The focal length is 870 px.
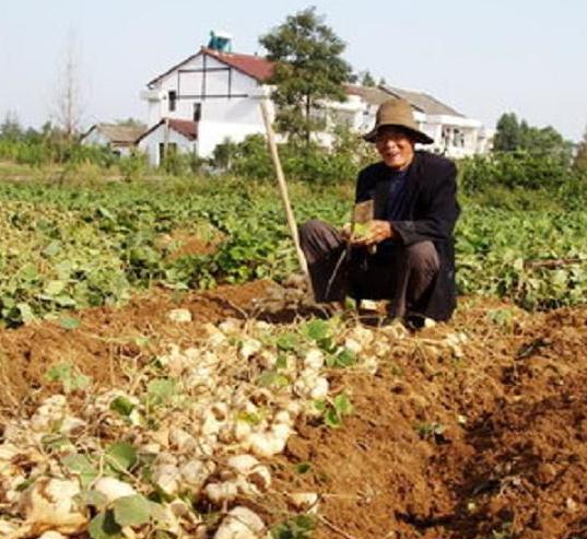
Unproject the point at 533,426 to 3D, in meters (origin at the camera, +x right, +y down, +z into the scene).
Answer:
(0.94, 0.61, 3.36)

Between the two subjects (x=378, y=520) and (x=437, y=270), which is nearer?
(x=378, y=520)

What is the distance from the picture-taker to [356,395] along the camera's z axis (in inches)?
146

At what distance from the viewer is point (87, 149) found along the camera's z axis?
3111 cm

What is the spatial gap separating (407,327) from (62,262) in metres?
2.56

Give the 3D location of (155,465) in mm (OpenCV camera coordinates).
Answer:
(-432, 614, 2728)

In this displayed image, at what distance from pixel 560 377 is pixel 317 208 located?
33.0 ft

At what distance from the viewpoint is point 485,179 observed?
22.7 m

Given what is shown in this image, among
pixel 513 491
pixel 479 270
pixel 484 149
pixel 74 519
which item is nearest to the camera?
pixel 74 519

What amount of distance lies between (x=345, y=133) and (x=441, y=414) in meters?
24.0

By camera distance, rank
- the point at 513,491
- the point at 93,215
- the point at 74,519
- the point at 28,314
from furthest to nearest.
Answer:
1. the point at 93,215
2. the point at 28,314
3. the point at 513,491
4. the point at 74,519

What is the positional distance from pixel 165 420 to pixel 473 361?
1.84 metres

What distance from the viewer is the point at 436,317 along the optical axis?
4.82 m

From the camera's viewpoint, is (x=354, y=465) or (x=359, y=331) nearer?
(x=354, y=465)

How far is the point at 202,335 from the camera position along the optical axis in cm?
453

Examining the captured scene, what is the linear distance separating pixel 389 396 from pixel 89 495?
1661 mm

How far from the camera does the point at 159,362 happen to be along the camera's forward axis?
3668 mm

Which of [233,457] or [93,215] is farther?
[93,215]

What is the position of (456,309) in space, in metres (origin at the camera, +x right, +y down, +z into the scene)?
(0.99, 0.25, 5.27)

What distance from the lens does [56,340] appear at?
4.60 m

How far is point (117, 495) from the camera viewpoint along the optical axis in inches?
98.6

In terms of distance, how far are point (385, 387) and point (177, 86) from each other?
50.1m

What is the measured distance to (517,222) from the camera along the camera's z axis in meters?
10.4
